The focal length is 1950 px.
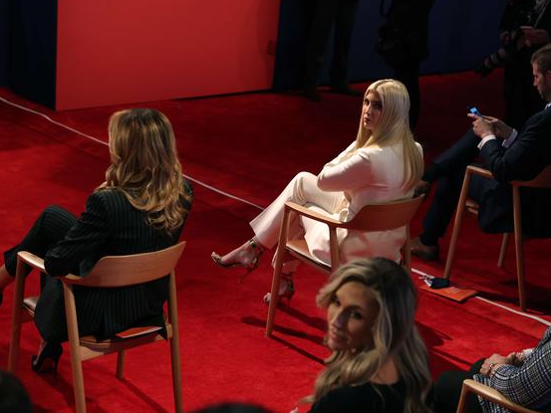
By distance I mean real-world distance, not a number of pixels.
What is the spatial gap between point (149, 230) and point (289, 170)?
24.3ft

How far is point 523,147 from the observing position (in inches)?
389

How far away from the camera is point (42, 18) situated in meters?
15.7

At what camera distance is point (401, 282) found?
526 cm

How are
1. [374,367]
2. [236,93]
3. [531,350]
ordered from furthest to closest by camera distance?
[236,93] → [531,350] → [374,367]

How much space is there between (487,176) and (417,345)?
16.9 feet

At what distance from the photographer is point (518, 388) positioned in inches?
236

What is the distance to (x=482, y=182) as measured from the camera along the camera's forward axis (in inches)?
420

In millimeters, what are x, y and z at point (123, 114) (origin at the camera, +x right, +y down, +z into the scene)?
(-564, -339, 7207)

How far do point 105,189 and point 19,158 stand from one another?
667 centimetres

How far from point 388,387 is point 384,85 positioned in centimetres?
396

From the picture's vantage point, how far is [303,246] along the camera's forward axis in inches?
364

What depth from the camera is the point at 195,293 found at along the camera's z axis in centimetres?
995

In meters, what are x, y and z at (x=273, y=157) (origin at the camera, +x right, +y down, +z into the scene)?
(-0.02, -0.38, 14.98)

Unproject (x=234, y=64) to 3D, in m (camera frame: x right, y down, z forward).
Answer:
(-0.38, -1.34, 18.29)

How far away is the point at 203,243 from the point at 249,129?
5122mm

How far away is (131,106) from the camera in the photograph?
1671cm

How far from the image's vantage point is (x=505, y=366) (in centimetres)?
627

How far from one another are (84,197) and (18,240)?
150 cm

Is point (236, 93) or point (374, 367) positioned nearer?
point (374, 367)

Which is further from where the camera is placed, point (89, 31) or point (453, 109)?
point (453, 109)

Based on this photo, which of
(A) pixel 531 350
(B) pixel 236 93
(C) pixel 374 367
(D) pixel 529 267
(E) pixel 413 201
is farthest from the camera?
(B) pixel 236 93

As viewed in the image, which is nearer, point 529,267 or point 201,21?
point 529,267
